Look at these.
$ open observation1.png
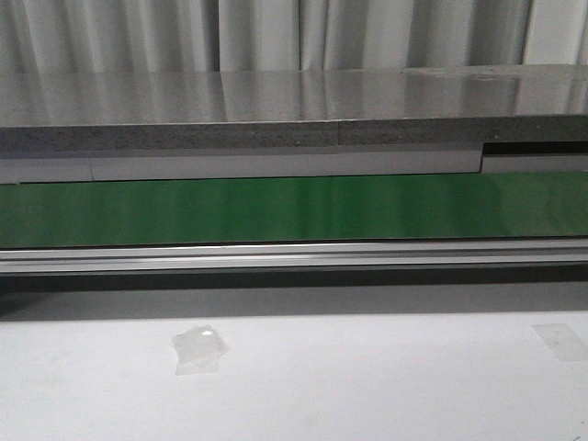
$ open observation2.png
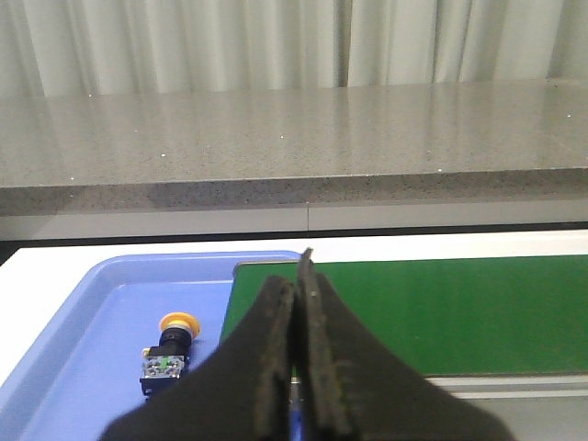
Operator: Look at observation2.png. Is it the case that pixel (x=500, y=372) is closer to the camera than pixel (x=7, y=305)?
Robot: yes
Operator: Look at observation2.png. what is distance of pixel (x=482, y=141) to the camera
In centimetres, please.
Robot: 68.4cm
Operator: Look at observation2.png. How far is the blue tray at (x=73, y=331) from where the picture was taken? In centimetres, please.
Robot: 45.8cm
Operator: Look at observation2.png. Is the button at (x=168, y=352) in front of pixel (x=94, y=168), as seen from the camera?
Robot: yes
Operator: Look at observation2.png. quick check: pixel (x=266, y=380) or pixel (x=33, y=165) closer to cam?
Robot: pixel (x=266, y=380)
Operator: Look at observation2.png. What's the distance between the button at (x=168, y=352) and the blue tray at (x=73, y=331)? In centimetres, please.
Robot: 12.3cm
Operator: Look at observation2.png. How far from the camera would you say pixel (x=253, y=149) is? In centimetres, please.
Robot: 71.7cm
